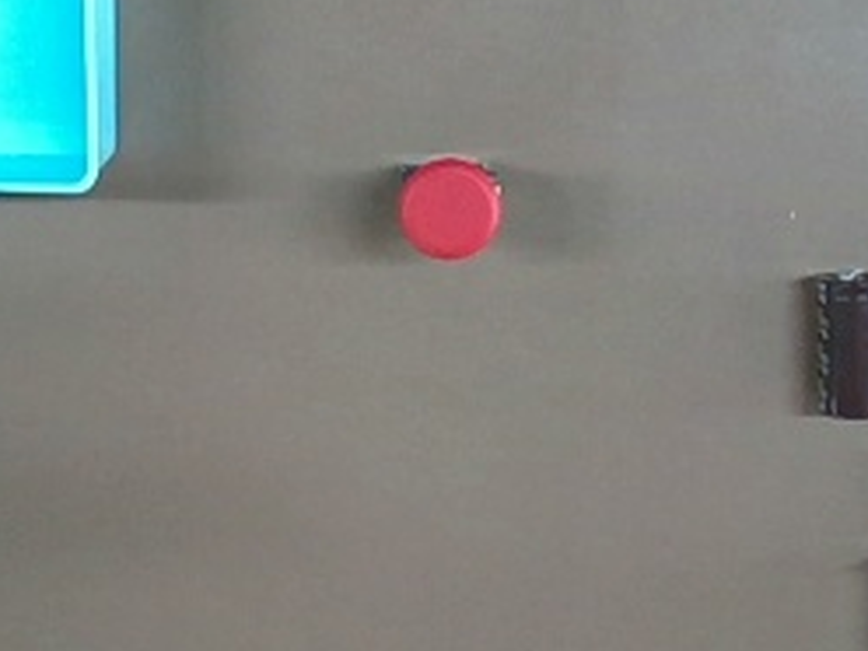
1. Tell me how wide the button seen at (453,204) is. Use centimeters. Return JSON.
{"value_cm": 4.0}
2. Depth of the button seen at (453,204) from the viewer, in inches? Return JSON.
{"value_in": 20.6}
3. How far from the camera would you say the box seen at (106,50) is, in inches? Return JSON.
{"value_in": 21.7}
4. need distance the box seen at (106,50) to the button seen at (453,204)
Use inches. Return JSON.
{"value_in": 6.2}
